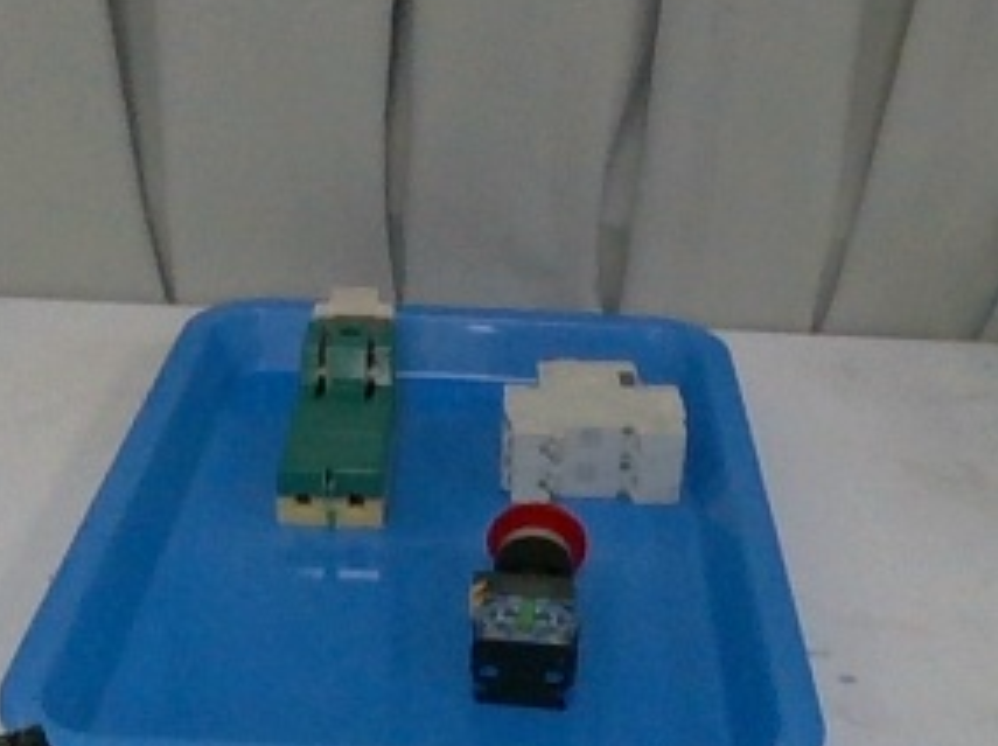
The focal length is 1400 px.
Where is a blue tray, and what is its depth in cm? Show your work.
Position in the image: (225, 646)
Endpoints: (77, 532), (783, 574)
Apparent size = sqrt((783 - 77)^2 + (574 - 532)^2) = 707 px
Actual size ≈ 26.1 cm
Depth = focal length * actual size / apparent size = 1400 * 26.1 / 707 = 51.7 cm
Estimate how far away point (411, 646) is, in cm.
52.0
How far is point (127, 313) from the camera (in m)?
0.751
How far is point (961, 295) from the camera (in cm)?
73.3
